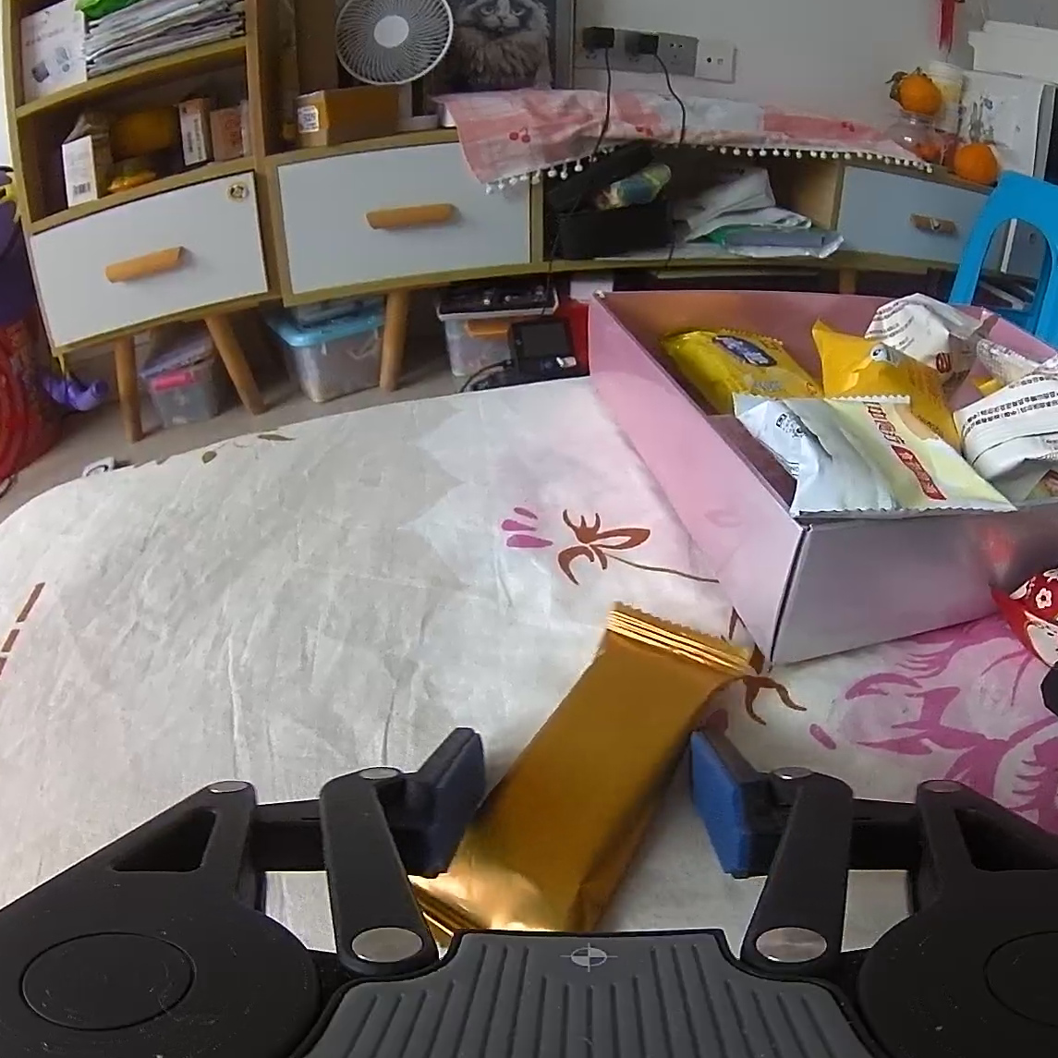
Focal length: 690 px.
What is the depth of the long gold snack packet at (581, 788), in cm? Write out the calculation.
Physical size: about 3.3 cm
Opposite edges: (526, 747), (644, 835)
Size in pixels = sqrt((644 - 526)^2 + (835 - 747)^2) = 147 px
Distance from the camera = focal length * physical size / size in pixels = 690 * 3.3 / 147 = 15.5 cm
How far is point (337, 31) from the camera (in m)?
0.74
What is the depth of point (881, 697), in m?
0.18
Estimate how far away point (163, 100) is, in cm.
74.8
